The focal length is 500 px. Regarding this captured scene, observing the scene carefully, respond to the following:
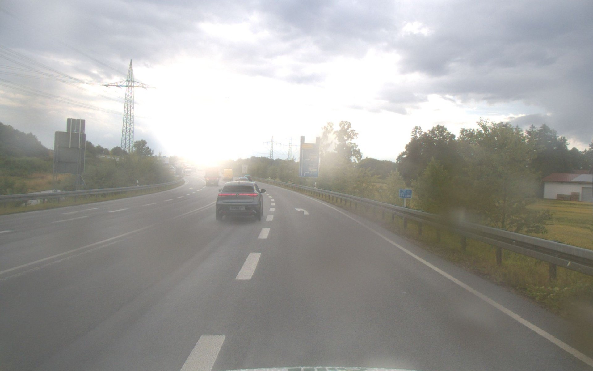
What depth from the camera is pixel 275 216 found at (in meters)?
22.5

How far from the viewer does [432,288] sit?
731 cm

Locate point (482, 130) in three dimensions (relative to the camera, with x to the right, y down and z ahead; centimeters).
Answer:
(959, -260, 2637)

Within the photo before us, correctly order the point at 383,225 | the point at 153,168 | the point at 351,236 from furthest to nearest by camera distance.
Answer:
the point at 153,168, the point at 383,225, the point at 351,236

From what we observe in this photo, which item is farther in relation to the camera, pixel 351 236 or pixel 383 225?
pixel 383 225

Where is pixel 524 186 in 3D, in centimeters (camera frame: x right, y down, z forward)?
(1108, 20, 2474)

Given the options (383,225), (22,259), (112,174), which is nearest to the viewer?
(22,259)

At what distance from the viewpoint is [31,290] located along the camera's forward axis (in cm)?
699

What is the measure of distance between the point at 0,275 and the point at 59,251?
9.67 feet

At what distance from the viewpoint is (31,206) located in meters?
26.4

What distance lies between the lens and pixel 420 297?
6.74 metres

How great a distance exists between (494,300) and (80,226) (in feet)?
47.8

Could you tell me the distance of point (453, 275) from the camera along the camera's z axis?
841cm

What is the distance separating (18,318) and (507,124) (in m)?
24.0

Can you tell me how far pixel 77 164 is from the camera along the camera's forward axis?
116 ft

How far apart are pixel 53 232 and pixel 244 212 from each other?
20.6 ft

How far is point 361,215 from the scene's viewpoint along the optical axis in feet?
77.2

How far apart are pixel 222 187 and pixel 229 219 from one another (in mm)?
1167

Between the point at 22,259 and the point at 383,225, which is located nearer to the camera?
the point at 22,259

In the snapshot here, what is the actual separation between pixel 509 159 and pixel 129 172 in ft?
180

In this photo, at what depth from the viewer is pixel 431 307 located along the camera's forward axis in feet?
20.6

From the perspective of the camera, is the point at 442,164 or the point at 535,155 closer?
the point at 535,155

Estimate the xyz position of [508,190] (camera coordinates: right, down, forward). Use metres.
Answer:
(10.73, 0.39, 25.80)
